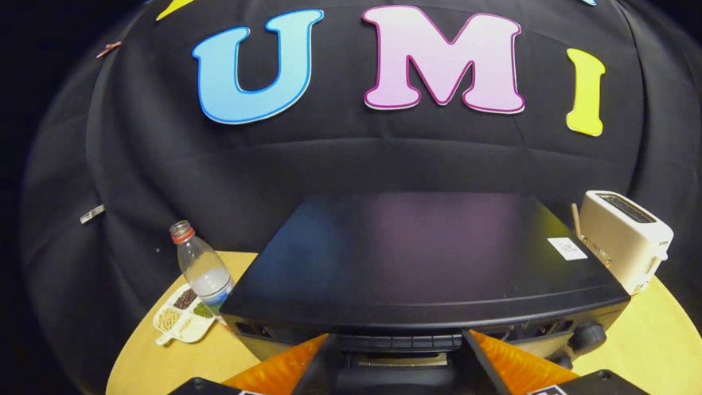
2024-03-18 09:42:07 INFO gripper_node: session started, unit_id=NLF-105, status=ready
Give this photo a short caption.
Tabletop appliances below colourful letters

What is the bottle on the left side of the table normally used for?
It is normally used for holding a drink or another liquid.

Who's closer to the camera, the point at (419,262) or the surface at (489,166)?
The point at (419,262)

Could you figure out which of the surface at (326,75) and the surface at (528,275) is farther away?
The surface at (326,75)

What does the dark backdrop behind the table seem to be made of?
It seems to be made of black fabric.

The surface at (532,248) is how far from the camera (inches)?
7.0 in

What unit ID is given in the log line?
NLF-105

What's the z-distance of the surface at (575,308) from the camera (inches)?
4.1 in

